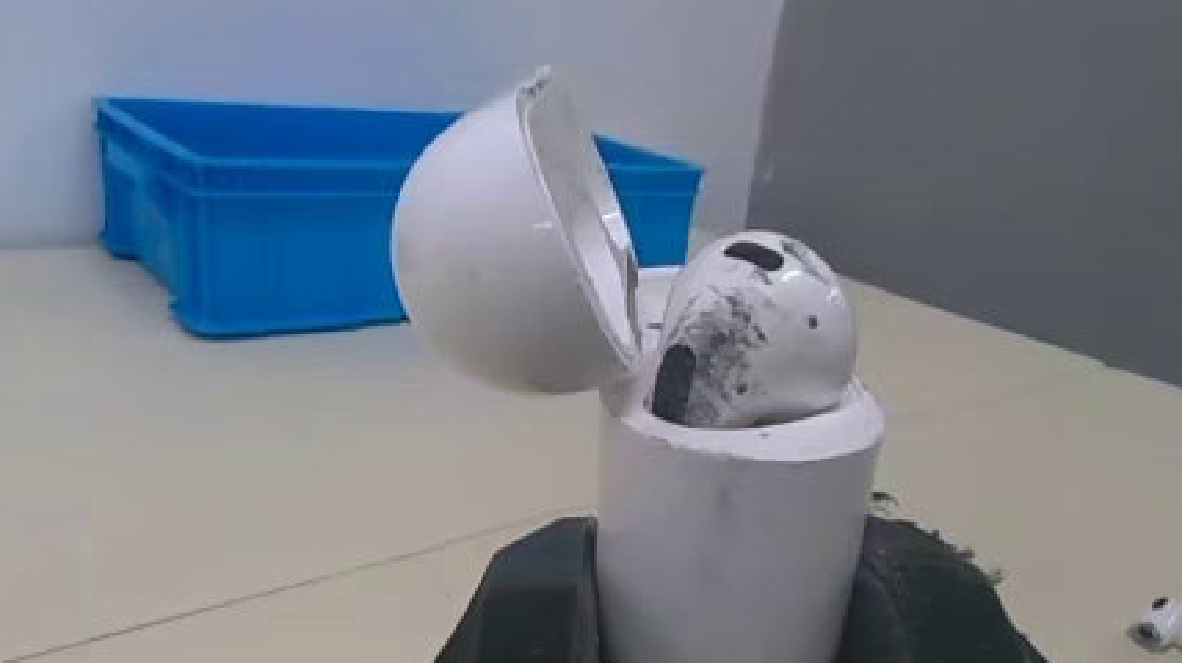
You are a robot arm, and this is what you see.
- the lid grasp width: 0.7 in
